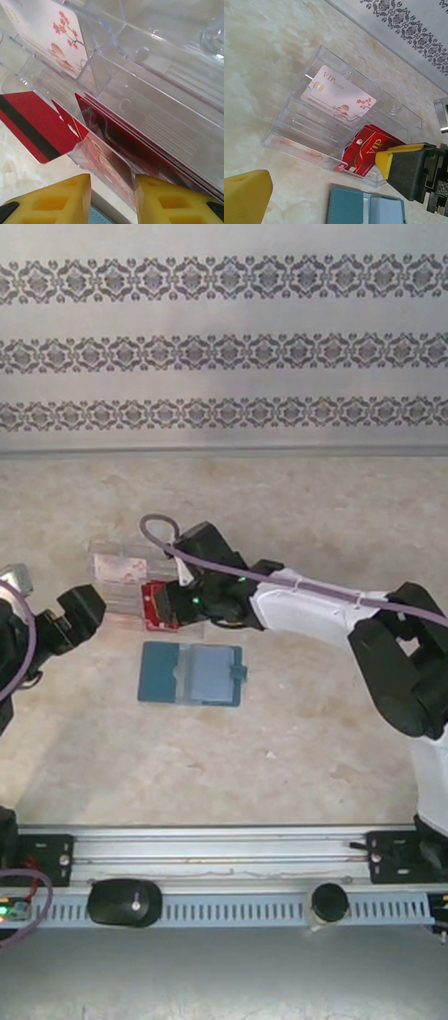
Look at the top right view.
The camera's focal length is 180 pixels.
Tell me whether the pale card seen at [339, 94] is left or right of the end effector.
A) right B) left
B
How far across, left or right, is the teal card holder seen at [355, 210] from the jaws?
0.01 m to the left
